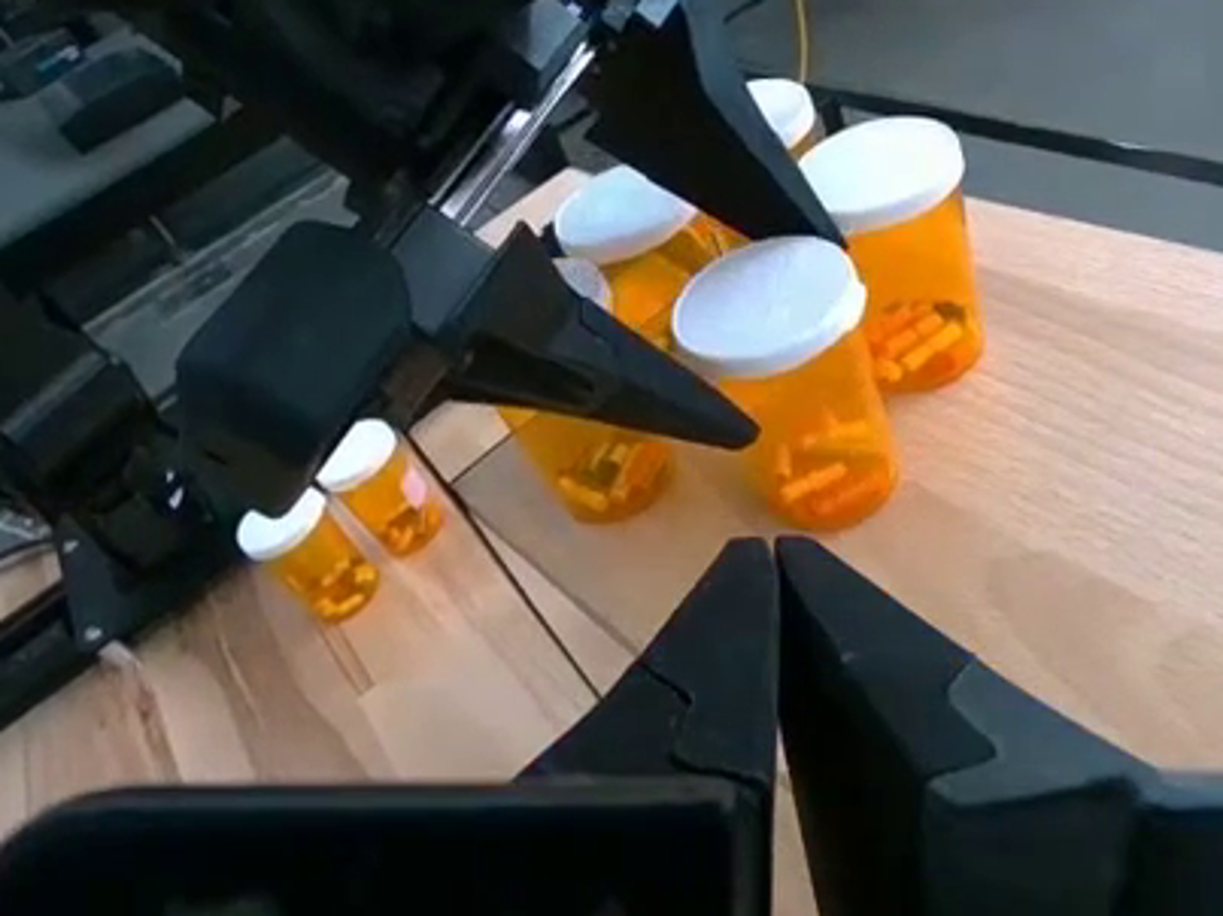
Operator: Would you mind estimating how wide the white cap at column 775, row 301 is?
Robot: 4.6cm
